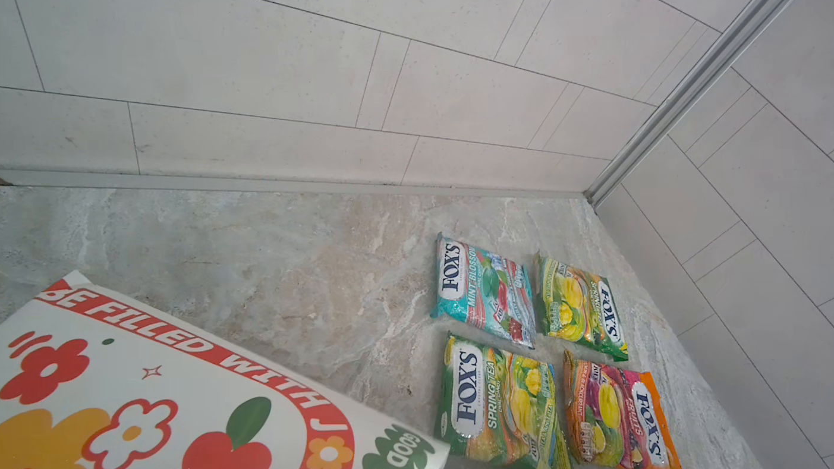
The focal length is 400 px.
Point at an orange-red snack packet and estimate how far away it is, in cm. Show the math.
Location: (613, 412)
Edge pixels: (614, 466), (636, 372)
Span in pixels = √((636 - 614)² + (466 - 372)²) = 97 px
True span ≈ 13.4 cm
Depth = focal length × true span / span in pixels = 400 × 13.4 / 97 = 55.3 cm
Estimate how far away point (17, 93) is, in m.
0.351
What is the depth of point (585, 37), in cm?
54.7
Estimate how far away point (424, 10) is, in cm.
43.6
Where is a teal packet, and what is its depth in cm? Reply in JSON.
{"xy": [482, 283], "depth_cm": 54.9}
